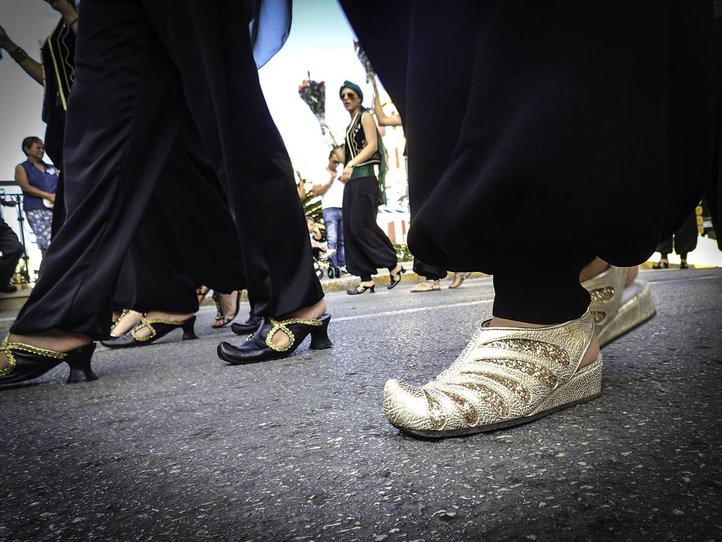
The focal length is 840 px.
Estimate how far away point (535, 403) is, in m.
1.098
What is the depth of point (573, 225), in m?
1.045
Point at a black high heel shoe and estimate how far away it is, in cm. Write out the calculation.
Pixel: (267, 346)
Edges: (218, 356), (328, 327)
Size in the image = √((328 − 218)² + (356 − 327)²) = 114 px
Physical size ≈ 21.7 cm
Distance = focal length × physical size / size in the image = 840 × 21.7 / 114 = 159.9 cm
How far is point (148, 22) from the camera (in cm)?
158.4
